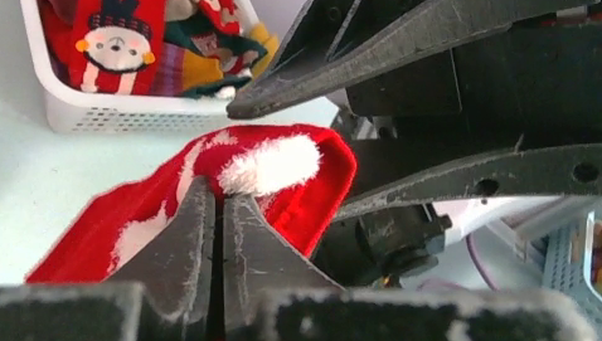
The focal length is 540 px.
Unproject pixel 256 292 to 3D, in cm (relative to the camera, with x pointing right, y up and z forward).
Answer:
(-0.6, -1.7, 7.5)

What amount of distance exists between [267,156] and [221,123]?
1.486 ft

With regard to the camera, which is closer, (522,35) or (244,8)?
(522,35)

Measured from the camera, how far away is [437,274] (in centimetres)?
71.7

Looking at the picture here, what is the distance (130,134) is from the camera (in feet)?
1.808

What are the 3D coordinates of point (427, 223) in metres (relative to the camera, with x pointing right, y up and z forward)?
(0.112, -0.047, 0.515)

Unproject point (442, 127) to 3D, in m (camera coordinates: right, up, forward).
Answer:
(0.056, 0.018, 0.227)

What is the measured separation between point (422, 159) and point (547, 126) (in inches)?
1.78

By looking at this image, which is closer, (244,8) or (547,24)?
(547,24)

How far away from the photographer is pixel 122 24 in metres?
0.464

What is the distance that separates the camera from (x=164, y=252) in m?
0.092

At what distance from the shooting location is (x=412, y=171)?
20.1cm

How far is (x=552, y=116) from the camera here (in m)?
0.204

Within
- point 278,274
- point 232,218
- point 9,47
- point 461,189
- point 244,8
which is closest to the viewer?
point 278,274

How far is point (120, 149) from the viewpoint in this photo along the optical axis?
0.538 meters

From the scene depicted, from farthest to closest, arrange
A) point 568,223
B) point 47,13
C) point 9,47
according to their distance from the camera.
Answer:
point 568,223, point 9,47, point 47,13

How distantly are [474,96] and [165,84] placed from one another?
358mm

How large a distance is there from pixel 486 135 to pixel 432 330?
0.192 metres

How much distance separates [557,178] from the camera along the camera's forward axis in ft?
0.663

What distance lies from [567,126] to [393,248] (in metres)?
0.322

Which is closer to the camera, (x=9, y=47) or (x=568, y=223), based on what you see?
(x=9, y=47)

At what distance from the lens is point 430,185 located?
0.200 m

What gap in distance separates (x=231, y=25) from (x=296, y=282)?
544 millimetres
